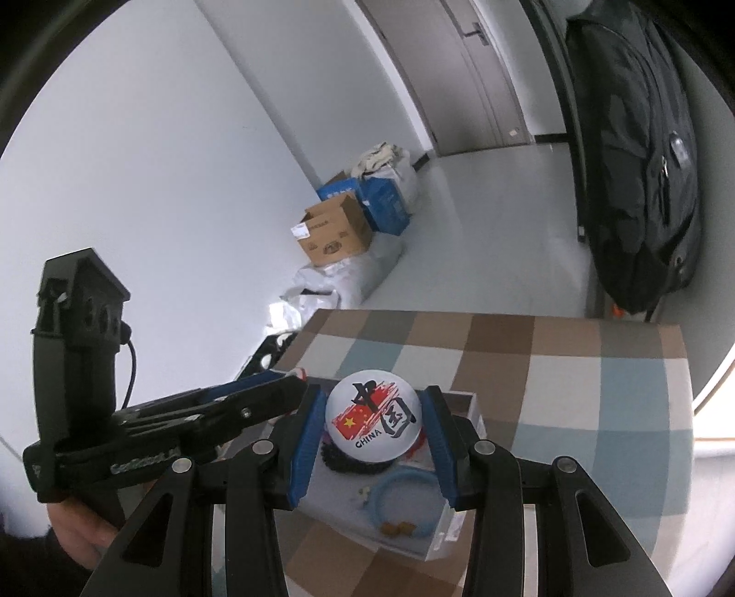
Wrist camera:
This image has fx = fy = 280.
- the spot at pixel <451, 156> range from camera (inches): 80
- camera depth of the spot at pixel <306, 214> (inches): 46
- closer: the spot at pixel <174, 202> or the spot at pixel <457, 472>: spot at pixel <457, 472>
